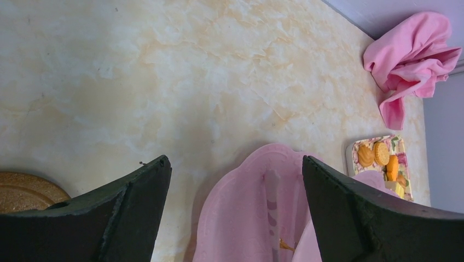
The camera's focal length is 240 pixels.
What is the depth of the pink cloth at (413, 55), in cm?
49.0
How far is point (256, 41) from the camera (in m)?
0.340
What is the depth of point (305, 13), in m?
0.411
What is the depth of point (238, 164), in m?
0.297
